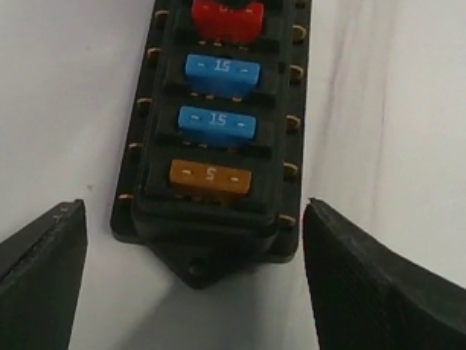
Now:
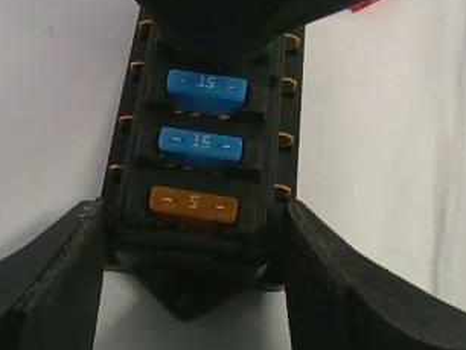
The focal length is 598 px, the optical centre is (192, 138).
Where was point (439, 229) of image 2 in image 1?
[337, 58]
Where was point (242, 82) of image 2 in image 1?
moved
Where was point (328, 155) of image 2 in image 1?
hidden
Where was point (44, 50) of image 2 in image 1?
out of view
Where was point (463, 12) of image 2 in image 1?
out of view
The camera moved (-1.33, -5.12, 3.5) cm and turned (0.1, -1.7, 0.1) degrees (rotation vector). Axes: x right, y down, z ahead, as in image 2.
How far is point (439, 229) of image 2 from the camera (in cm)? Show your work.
Same point in image 1: (337, 58)
Lens distortion: small
With the camera's turn undone = (337, 58) rotated by (-0.1, 1.7, -0.1) degrees = (356, 58)
Shift in y = 58 - 229 = -171 px
Pixels from centre = 58 - 138 = -80 px
Depth = (focal length * move down - pixels from centre * move ahead) / shift = (598 * (-5.12) - (-80) * 3.5) / (-171) = (-3061.76 - (-280)) / (-171) = -2781.76 / (-171) = 16.3 cm
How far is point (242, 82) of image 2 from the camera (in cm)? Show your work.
Same point in image 1: it moved, so can't triangulate
Depth by eye ~ 14.2 cm
